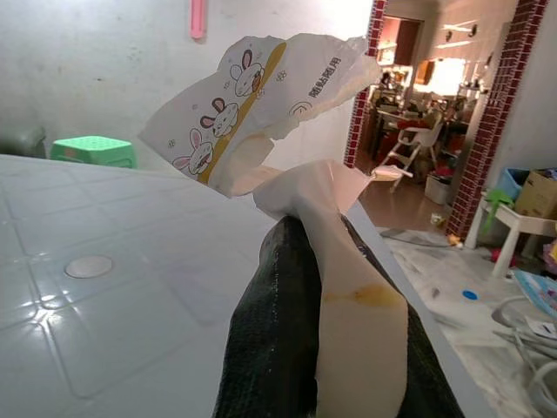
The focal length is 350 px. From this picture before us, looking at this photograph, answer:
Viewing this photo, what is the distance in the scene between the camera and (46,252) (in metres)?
0.405

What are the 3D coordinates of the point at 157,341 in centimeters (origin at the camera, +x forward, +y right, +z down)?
(29.2, -9.9, 11.3)

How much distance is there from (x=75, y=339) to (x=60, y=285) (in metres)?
0.088

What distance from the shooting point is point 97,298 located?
1.107 feet

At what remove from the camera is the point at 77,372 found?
255 millimetres

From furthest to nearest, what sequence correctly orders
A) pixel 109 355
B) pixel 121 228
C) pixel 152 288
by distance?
pixel 121 228 > pixel 152 288 > pixel 109 355

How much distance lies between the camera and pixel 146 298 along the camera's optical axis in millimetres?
346

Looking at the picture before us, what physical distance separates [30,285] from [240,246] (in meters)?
0.234

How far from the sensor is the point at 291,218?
0.083 m

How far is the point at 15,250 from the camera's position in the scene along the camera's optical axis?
1.316 feet

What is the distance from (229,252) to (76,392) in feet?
0.780

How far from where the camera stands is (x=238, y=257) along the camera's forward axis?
1.469 ft

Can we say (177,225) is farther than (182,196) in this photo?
No

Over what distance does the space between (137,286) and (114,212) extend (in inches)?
8.27

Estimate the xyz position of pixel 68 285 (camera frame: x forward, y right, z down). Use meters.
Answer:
(0.352, -0.208, 0.080)

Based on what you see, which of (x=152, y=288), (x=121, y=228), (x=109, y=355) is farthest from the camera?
(x=121, y=228)

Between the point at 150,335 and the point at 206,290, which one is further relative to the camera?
the point at 206,290

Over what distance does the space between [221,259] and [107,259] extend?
0.130m

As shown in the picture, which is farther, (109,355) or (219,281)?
(219,281)

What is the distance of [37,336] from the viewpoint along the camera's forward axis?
0.284 m

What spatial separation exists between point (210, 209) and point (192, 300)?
0.254 meters

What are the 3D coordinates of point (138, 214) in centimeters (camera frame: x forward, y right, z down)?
(53.6, -21.0, 1.4)

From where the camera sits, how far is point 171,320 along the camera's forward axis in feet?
1.044
